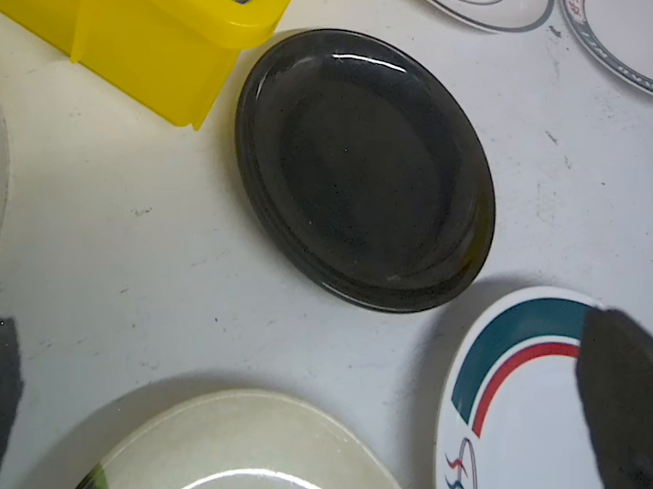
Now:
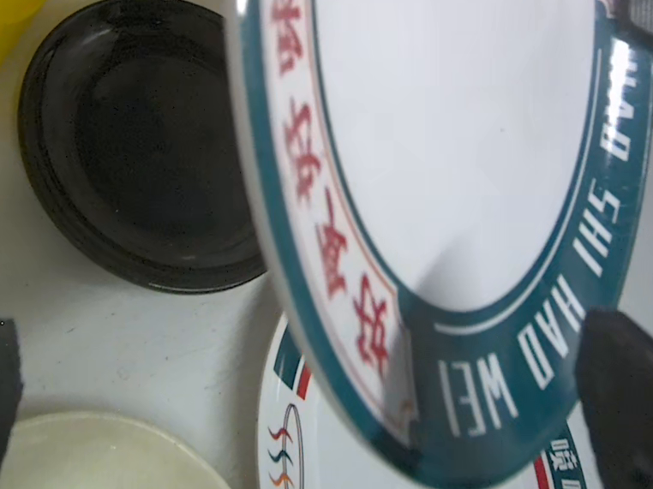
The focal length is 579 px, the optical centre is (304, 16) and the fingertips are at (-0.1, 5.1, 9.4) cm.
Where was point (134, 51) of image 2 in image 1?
[331, 80]
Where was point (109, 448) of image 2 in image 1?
[303, 433]
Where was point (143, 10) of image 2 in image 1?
[341, 43]
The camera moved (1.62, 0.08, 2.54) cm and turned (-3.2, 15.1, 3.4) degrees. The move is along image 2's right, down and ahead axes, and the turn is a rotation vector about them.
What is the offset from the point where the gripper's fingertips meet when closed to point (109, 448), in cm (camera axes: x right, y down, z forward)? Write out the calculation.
Same point in image 1: (303, 433)
Lens distortion: small
With the camera's turn undone = (303, 433) rotated by (3.2, -15.1, -3.4) degrees = (174, 401)
Shift in x = 174 - 109 = 65 px
Pixels from centre = 174 - 304 = -130 px
Depth = (focal length * move right - pixels from centre * move ahead) / shift = (579 * 1.62 - (-130) * 2.54) / 65 = (937.98 - (-330.2)) / 65 = 1268.18 / 65 = 19.5 cm
Right of the camera ~ -6.6 cm
Down from the camera ~ 13.6 cm
From the fingertips = (right, down, depth) - fingertips = (-6.6, 13.6, 19.5) - (-0.1, 5.1, 9.4) = (-6.5, 8.5, 10.1) cm
Is that point where the fingertips would close? no
